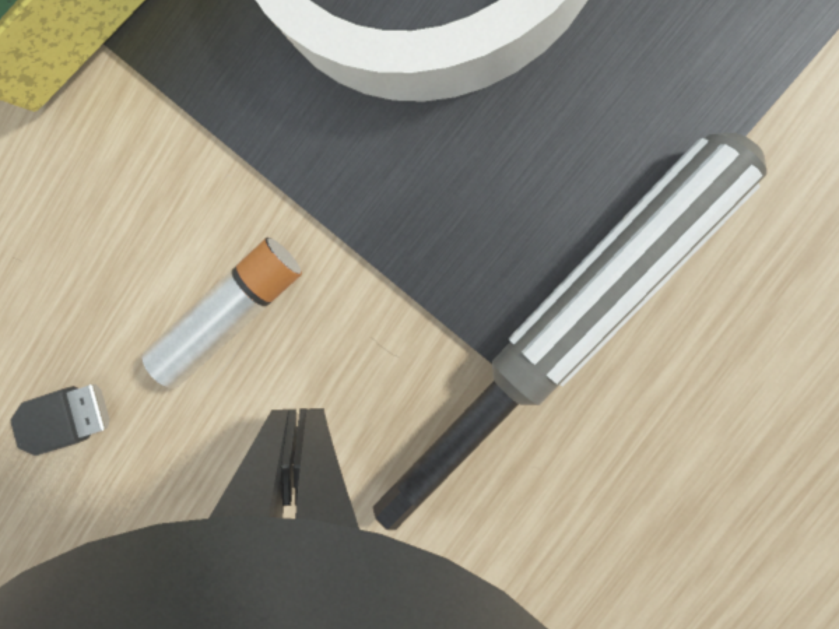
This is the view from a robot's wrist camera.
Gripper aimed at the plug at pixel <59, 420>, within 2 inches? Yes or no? No
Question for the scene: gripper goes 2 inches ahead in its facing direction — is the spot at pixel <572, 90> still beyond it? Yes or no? No
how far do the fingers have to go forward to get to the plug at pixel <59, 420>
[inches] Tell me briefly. Estimated 1.0 inches.
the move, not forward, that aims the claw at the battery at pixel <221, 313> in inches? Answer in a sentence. Translate 0.8 inches left and 1.0 inches up.
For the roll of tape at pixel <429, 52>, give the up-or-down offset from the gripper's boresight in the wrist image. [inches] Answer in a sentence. Go 3.6 inches up.
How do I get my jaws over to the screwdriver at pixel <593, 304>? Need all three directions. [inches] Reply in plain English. 2.7 inches right, 1.4 inches up and 0.5 inches back, relative to the hand.
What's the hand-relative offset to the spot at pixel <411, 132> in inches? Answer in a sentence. The spot at pixel <411, 132> is 1.2 inches right, 2.9 inches up and 1.0 inches forward.
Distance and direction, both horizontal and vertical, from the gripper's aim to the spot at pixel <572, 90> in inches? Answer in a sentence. You'd go 2.8 inches right and 3.3 inches up.
